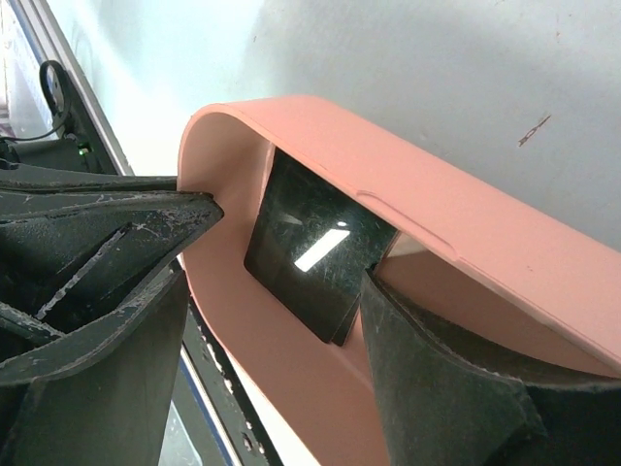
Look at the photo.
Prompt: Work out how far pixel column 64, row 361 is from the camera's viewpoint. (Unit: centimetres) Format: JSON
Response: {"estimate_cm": 6.9}

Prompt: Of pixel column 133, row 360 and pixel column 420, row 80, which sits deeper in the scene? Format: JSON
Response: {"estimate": "pixel column 420, row 80"}

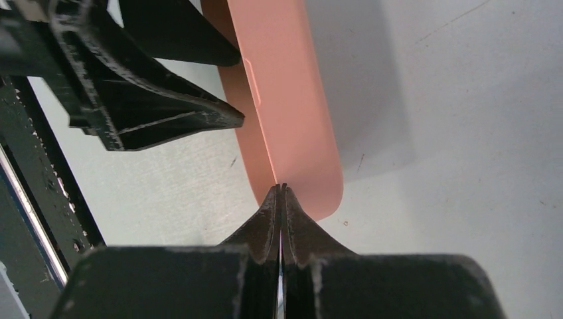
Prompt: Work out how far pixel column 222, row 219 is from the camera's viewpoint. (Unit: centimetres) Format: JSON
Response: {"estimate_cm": 27.5}

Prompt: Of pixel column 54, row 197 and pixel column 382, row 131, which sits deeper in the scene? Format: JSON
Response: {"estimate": "pixel column 54, row 197"}

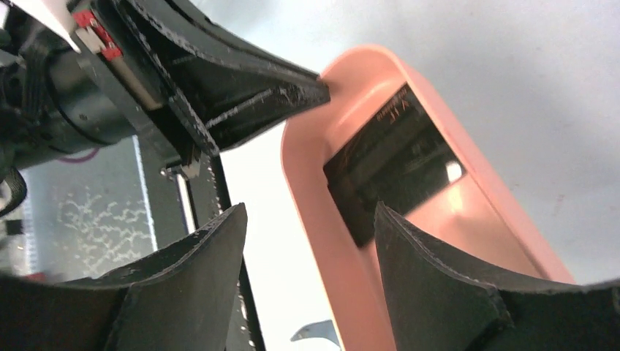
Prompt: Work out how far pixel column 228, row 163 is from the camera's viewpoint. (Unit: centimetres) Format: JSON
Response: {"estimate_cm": 35.1}

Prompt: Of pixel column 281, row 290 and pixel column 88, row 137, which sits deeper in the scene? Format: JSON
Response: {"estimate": "pixel column 281, row 290"}

